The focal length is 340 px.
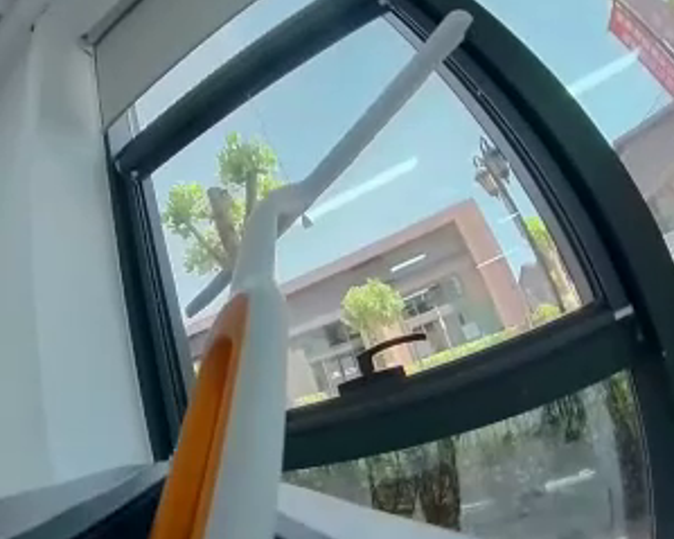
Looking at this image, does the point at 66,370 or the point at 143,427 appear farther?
the point at 143,427

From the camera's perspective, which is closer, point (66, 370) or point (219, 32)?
point (66, 370)

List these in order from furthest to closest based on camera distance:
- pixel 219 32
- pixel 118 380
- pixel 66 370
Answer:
1. pixel 219 32
2. pixel 118 380
3. pixel 66 370

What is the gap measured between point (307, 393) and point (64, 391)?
0.469 m

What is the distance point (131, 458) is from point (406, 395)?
0.522 m

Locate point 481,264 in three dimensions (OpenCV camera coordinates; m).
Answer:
(0.259, -0.010, 0.650)

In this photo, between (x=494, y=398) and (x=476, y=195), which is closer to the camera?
(x=494, y=398)

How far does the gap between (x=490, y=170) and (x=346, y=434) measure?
0.542 metres

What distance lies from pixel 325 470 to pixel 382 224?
1.555ft

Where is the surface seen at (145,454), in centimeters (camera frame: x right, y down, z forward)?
(-36.1, 38.4, 55.5)

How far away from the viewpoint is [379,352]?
0.627m

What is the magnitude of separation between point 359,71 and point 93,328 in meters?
0.821

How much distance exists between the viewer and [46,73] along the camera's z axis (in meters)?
0.697

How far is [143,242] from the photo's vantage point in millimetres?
748

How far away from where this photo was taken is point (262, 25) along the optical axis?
0.833m

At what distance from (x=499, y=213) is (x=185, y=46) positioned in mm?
838

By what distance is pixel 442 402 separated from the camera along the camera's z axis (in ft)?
1.748

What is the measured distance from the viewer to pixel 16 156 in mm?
610

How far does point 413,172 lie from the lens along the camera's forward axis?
71.6 centimetres

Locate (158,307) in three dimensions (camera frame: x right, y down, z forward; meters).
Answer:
(-0.397, 0.086, 0.699)

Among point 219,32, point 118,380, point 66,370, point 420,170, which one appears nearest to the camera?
point 66,370

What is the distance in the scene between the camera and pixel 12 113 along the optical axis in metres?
0.707

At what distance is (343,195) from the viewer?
738 mm
